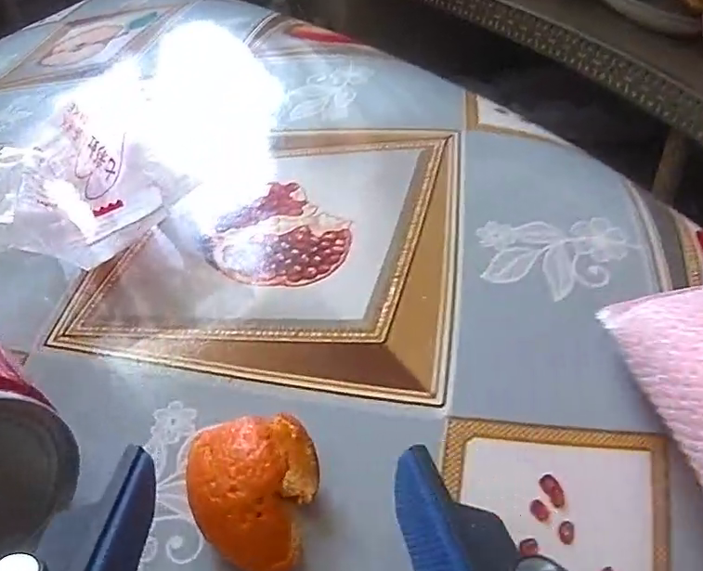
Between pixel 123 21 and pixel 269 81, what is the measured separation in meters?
0.200

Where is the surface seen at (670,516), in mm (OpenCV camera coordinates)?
(90, 60, 130)

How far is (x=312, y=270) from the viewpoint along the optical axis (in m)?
0.197

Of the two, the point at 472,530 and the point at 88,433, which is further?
the point at 88,433

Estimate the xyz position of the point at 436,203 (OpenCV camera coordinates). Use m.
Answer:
(0.033, -0.031, 0.217)

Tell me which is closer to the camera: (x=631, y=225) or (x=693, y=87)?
(x=631, y=225)

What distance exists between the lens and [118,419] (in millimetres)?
157

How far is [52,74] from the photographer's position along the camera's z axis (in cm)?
34.7

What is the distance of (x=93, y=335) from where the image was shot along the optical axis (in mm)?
179

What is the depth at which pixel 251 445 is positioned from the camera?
0.399 ft

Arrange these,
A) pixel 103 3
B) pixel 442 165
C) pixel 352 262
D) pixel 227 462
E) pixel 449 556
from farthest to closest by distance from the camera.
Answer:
1. pixel 103 3
2. pixel 442 165
3. pixel 352 262
4. pixel 227 462
5. pixel 449 556

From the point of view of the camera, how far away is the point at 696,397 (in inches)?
4.61

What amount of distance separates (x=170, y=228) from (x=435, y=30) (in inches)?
40.84

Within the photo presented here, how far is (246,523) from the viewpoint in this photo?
115 millimetres

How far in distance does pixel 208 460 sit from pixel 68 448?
3.6cm

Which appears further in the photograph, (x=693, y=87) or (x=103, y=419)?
(x=693, y=87)

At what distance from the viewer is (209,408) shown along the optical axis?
159 mm

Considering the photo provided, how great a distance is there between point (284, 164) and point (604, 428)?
16.4cm

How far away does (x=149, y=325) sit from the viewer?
18.2 cm

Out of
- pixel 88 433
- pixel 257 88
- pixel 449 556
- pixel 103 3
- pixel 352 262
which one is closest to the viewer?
pixel 449 556

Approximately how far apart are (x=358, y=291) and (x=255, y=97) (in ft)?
0.488

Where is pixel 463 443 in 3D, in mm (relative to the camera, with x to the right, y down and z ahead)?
(31, 42, 150)

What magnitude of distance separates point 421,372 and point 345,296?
1.49 inches
